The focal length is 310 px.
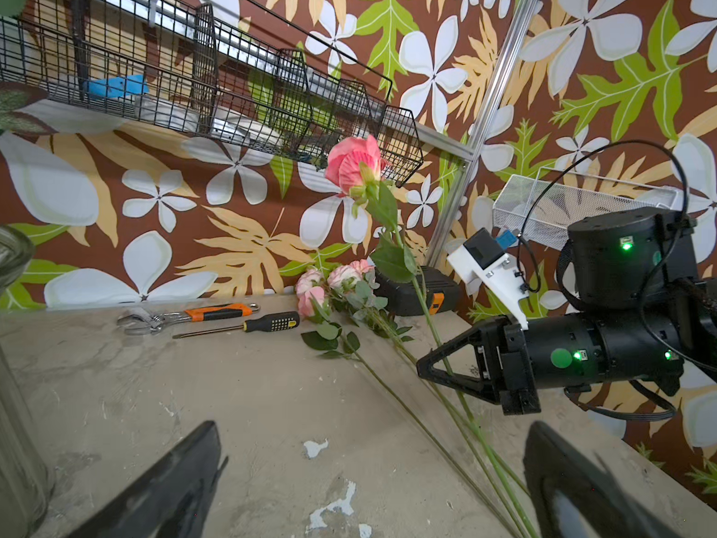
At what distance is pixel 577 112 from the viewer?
2.155 ft

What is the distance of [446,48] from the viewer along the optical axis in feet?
2.19

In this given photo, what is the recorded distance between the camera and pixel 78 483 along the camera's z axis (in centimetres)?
28.2

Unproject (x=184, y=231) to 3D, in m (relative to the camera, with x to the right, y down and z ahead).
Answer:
(-0.293, -0.060, 0.536)

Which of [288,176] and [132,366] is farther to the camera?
[288,176]

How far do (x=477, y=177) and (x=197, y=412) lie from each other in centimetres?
82.5

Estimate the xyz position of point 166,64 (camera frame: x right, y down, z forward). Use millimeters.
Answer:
(-259, -260, 427)

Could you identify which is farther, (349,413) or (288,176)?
(288,176)

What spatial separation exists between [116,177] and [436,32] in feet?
2.10

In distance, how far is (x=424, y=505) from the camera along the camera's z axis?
347 millimetres

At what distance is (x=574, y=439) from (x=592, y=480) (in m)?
0.60

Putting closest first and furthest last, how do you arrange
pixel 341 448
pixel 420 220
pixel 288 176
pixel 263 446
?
1. pixel 263 446
2. pixel 341 448
3. pixel 288 176
4. pixel 420 220

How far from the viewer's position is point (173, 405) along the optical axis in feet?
1.22

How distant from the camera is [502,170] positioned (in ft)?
2.62

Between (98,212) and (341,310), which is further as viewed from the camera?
(341,310)

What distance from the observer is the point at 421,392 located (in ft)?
1.68

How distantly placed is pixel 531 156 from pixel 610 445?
0.60 m

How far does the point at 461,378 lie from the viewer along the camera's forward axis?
290 mm

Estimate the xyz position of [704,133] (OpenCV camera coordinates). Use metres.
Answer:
(0.603, -0.221, 0.502)

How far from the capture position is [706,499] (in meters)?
0.51

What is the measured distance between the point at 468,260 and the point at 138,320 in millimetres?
467

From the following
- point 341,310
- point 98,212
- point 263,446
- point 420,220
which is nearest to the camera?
point 263,446

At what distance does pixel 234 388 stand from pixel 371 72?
568 millimetres
